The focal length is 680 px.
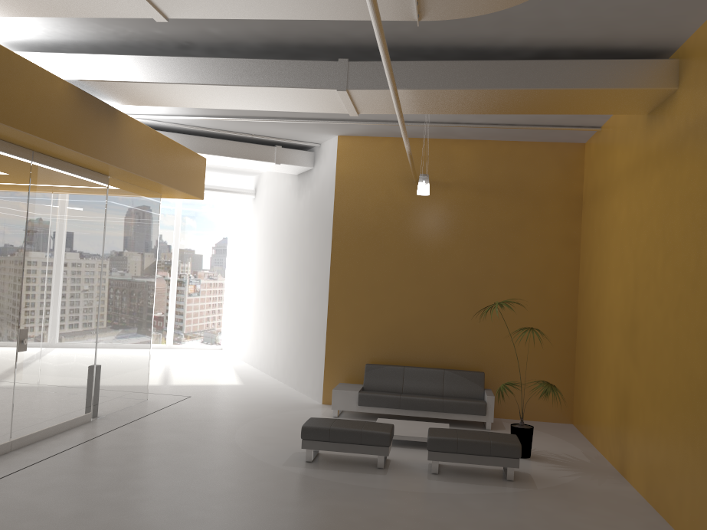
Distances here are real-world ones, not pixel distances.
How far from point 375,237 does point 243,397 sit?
11.5 ft

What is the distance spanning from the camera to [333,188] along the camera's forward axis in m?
11.4

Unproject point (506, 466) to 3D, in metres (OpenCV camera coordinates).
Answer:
(1.65, 2.16, 7.30)

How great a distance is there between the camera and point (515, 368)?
10.9 metres

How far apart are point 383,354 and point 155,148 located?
481 centimetres

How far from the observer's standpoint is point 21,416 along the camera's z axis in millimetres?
7584

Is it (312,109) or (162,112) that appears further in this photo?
(162,112)

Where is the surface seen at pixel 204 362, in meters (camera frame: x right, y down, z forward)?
(-3.46, 2.26, 15.81)

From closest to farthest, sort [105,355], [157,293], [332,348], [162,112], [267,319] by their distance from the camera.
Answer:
[105,355] → [162,112] → [332,348] → [267,319] → [157,293]

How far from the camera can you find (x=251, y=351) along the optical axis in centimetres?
1578

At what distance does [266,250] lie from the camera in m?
15.1

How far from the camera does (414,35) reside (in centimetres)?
667

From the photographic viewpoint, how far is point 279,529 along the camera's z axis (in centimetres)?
554

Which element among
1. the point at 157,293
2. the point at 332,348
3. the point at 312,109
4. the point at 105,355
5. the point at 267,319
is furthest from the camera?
the point at 157,293

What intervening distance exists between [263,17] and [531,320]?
7153mm

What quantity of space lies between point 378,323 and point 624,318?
426 cm

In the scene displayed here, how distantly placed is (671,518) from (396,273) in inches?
233

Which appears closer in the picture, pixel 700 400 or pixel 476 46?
pixel 700 400

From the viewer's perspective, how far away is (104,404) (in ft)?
30.9

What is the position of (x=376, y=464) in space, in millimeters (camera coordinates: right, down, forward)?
(260, 2257, 7703)

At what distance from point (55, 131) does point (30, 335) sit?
233cm

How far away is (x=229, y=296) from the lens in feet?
60.2

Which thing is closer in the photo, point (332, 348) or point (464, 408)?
point (464, 408)
